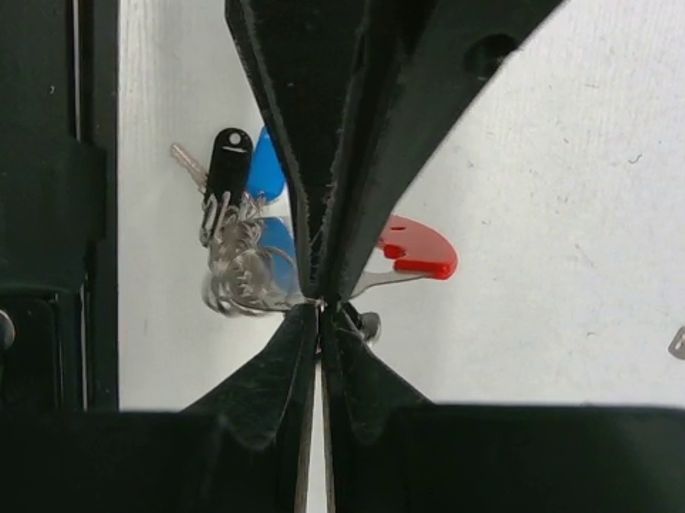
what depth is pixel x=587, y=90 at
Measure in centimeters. Roughly 34.6 cm from the viewpoint.
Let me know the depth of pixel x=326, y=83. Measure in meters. I'd say 0.086 m.
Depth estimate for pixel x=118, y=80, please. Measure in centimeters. 30.0 cm.
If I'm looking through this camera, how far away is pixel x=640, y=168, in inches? Roughly 14.4 in.
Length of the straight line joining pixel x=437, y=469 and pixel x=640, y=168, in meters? About 0.390 m, straight-line.
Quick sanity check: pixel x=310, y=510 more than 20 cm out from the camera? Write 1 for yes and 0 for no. 1
